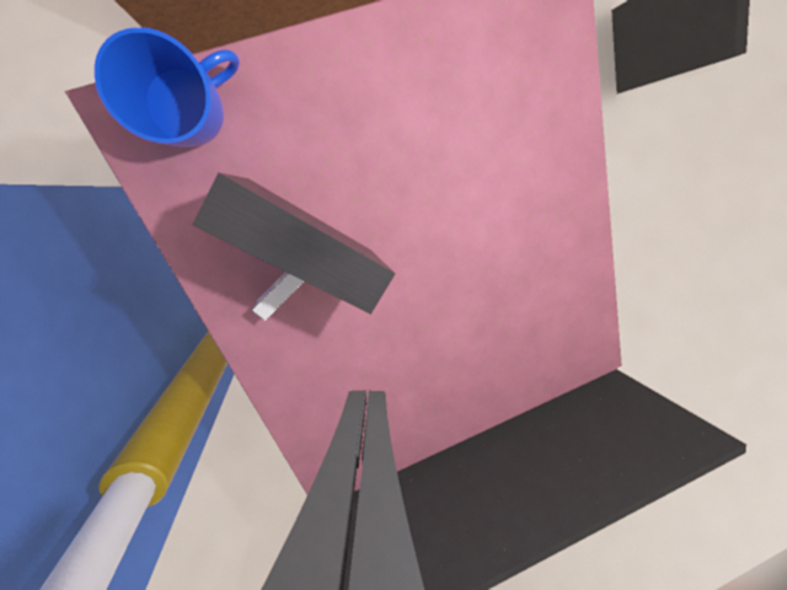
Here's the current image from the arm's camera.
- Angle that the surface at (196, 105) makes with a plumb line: 90 deg
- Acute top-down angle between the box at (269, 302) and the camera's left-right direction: 43 deg
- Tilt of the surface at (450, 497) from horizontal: 90 deg
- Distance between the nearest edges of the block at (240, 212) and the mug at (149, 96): 5.1 cm
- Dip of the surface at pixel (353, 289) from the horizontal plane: 0 deg
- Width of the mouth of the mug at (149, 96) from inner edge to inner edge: 9.0 cm
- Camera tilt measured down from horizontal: 68 deg
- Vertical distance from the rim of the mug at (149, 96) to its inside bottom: 8.2 cm
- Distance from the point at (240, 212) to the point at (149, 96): 22.5 cm
